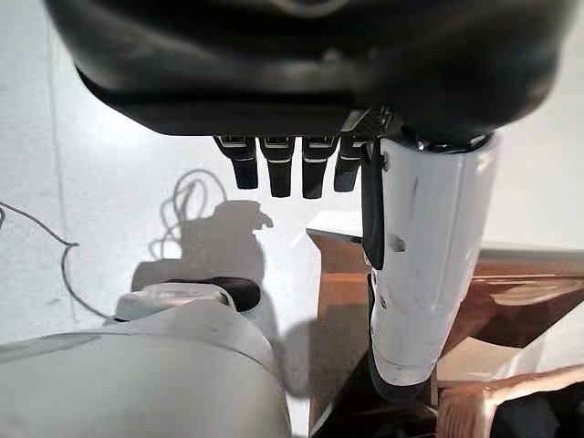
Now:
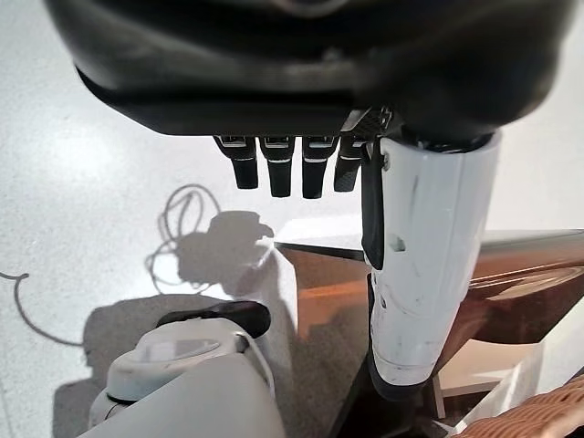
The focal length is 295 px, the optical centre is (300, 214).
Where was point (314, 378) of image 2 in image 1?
[326, 350]
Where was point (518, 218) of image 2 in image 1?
[531, 235]
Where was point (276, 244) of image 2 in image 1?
[306, 230]
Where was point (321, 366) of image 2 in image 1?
[333, 341]
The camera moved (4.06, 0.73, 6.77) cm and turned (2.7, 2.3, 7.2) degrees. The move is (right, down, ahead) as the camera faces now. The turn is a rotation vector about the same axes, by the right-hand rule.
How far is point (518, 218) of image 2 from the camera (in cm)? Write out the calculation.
Same point in image 1: (531, 235)
Lens distortion: small
With the camera's turn undone = (531, 235) rotated by (-2.7, -2.3, -7.2) degrees = (515, 221)
Parallax in x = 515 - 518 = -3 px, too small to triangulate
Depth ≈ 74.5 cm
